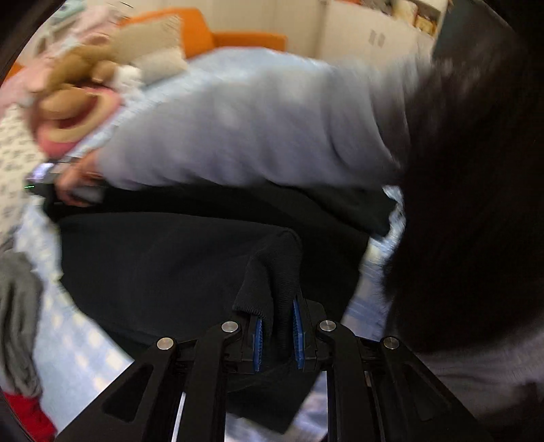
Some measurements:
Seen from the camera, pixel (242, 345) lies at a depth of 2.7 in.
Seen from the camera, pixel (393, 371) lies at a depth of 1.9 in.
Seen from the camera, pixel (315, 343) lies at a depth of 2.8 in.
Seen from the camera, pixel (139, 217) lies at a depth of 6.6 in.
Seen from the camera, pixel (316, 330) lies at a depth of 3.0 in.
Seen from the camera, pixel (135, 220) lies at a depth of 6.6 in.
